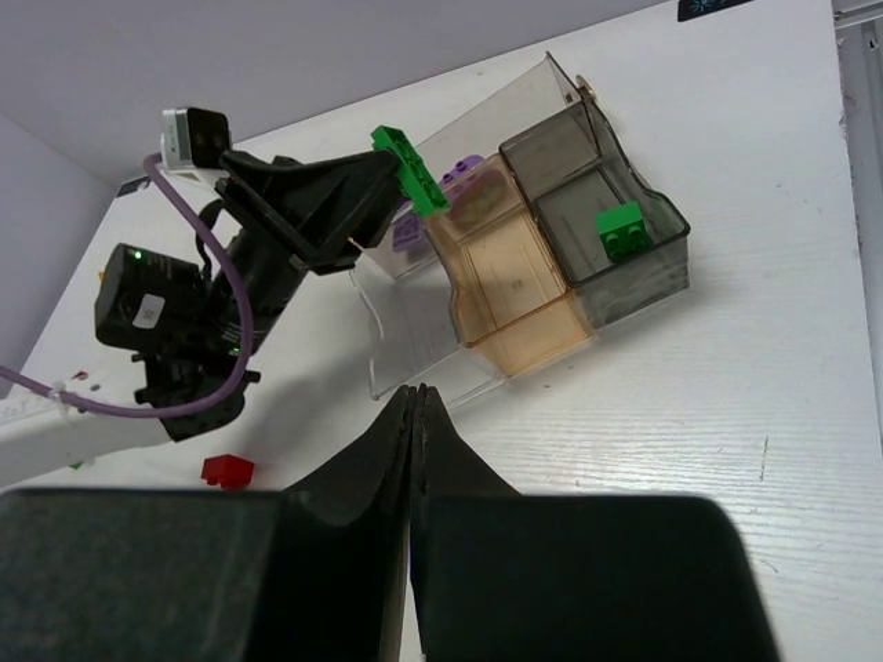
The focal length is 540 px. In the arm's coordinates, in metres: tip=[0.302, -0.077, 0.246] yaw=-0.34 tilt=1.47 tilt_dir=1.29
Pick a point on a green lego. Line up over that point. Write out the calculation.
Green lego: at (418, 185)
Going straight down, the gripper lands at: (616, 551)
Error right in the picture ~ -0.056 m
Error up in the picture ~ 0.197 m
Picture right, in the arm's axes = (cos(yaw), sin(yaw)) = (cos(-0.34), sin(-0.34)) = (0.943, -0.333)
Picture up, in the arm's axes = (-sin(yaw), cos(yaw)) = (0.333, 0.943)
Move = error right * picture right + error up * picture up = -0.056 * (0.943, -0.333) + 0.197 * (0.333, 0.943) = (0.013, 0.204) m
Goal = tip + move = (0.302, -0.077) + (0.013, 0.204) = (0.315, 0.127) m
Length of the move = sqrt(0.013**2 + 0.204**2) = 0.204 m
Lined up before moving (within 0.02 m)? 0.204 >= 0.02, so no
